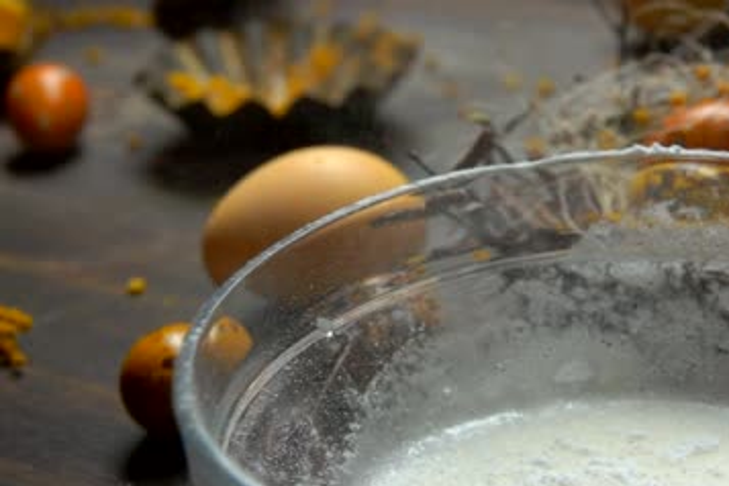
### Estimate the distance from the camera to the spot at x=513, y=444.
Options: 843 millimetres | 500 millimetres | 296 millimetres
500 millimetres

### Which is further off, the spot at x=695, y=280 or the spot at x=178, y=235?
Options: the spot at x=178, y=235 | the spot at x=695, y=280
the spot at x=178, y=235

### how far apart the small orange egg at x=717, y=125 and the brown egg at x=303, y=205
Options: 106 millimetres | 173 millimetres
106 millimetres

